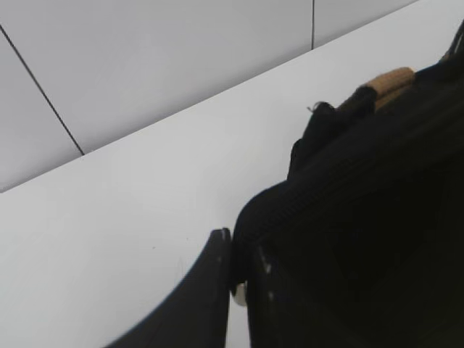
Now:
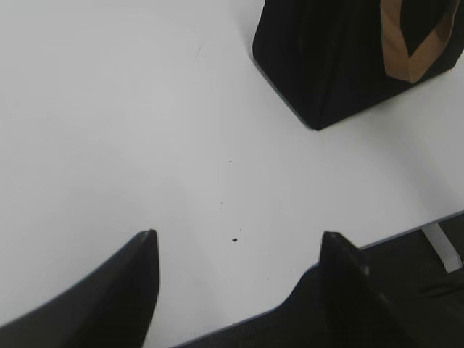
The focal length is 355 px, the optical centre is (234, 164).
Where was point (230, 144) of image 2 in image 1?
out of view
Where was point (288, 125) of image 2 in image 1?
out of view
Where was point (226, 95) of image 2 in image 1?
out of view
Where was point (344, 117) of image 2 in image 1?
out of view
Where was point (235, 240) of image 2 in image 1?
out of view
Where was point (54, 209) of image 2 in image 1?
out of view
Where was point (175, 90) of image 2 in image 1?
out of view
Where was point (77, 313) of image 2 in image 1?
on the gripper
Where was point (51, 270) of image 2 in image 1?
out of view
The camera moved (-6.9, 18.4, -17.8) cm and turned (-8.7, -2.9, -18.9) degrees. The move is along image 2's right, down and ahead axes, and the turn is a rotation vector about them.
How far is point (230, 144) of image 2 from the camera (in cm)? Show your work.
Match in image 1: out of view, so can't triangulate
Depth ≈ 43.0 cm
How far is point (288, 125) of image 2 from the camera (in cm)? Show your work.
Match in image 1: out of view, so can't triangulate
Depth ≈ 45.6 cm
